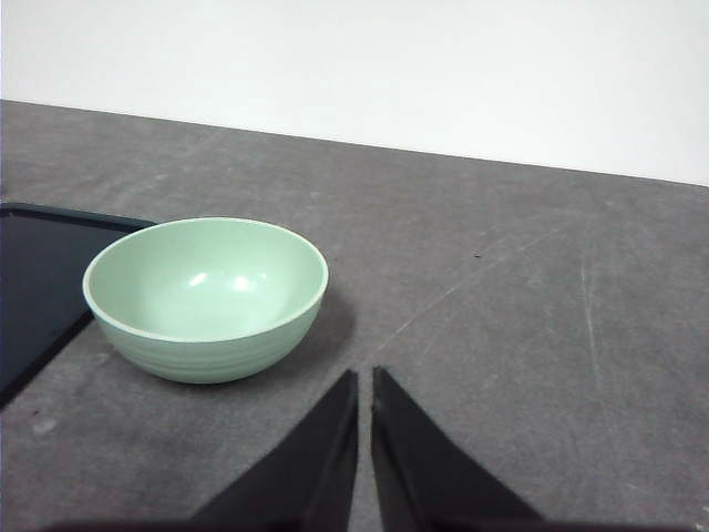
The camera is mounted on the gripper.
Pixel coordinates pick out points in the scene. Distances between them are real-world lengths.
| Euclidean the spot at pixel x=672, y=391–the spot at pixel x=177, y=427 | 30.8 centimeters |
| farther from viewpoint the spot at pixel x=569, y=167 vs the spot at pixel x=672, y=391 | the spot at pixel x=569, y=167 |
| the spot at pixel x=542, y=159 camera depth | 70.5 centimeters |
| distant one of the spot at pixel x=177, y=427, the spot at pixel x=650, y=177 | the spot at pixel x=650, y=177 |
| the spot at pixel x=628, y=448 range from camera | 28.5 centimeters |
